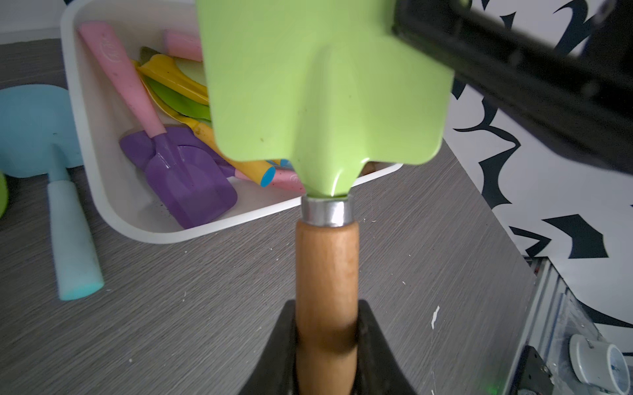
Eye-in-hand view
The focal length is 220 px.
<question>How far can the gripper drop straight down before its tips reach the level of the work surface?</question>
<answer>189 millimetres.</answer>
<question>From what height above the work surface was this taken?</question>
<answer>287 millimetres.</answer>
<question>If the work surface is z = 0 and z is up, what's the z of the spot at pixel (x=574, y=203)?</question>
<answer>104 millimetres.</answer>
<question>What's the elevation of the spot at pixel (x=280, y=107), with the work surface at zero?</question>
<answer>230 millimetres.</answer>
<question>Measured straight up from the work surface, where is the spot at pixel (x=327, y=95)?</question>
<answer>239 millimetres.</answer>
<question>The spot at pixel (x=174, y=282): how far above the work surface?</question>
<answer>0 millimetres.</answer>
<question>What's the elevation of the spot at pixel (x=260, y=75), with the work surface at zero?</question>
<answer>233 millimetres.</answer>
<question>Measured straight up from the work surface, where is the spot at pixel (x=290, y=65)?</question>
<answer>238 millimetres.</answer>
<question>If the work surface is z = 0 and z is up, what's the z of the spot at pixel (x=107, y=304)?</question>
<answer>0 millimetres.</answer>
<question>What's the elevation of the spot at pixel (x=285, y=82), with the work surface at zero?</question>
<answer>235 millimetres.</answer>
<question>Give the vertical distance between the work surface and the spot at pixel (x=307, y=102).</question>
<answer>235 millimetres.</answer>
